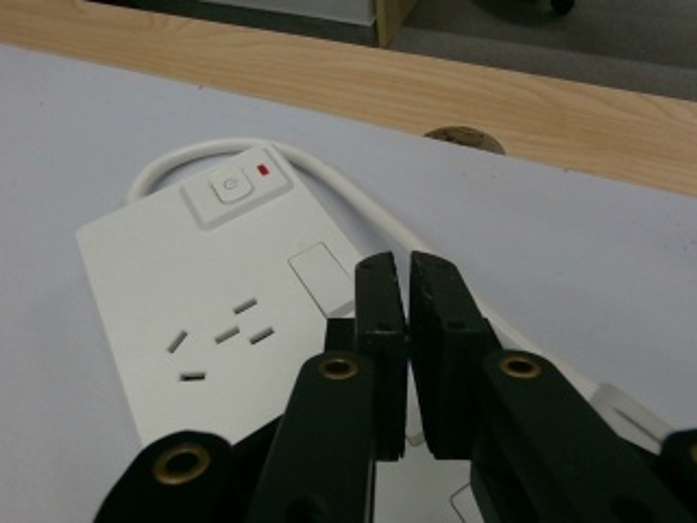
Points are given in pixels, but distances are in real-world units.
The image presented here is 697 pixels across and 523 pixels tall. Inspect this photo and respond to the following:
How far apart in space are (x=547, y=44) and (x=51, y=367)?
5.026ft

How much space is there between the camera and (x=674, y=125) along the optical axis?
247 mm

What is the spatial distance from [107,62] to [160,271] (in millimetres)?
255

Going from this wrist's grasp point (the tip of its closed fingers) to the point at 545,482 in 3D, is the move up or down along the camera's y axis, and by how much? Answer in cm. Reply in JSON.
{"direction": "down", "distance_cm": 1.8}

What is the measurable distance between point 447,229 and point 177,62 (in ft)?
0.814

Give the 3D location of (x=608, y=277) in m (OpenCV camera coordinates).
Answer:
(0.097, 0.006, 0.173)

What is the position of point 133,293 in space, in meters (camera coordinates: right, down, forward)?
(-0.072, 0.011, 0.161)

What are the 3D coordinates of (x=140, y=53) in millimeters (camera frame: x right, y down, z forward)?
(-151, -152, 347)

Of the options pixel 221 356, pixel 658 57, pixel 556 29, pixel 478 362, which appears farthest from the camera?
pixel 556 29

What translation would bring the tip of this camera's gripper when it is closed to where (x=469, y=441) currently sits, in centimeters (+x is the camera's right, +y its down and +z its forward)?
(0.8, 2.3, -3.6)

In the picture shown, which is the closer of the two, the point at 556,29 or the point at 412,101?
the point at 412,101

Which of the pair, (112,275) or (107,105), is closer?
(112,275)

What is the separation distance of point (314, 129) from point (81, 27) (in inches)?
10.54

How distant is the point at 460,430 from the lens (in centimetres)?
7.6

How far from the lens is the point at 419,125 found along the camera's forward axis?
0.269m

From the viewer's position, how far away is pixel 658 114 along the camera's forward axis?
25.4cm

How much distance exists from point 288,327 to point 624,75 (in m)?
1.435

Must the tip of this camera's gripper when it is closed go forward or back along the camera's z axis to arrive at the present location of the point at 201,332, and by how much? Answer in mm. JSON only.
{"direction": "forward", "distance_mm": 37}

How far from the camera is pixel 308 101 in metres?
0.292

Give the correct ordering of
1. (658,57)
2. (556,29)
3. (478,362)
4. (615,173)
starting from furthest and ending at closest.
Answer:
(556,29) → (658,57) → (615,173) → (478,362)

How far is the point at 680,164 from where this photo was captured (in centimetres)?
23.1

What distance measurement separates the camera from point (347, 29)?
140.4 cm

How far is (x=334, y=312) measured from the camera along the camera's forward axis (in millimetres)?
147

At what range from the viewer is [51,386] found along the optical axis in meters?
0.172

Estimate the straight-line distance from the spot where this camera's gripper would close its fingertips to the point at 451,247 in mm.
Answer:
84

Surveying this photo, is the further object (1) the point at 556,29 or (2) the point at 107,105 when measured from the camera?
(1) the point at 556,29

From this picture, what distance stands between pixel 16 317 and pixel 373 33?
1395 millimetres
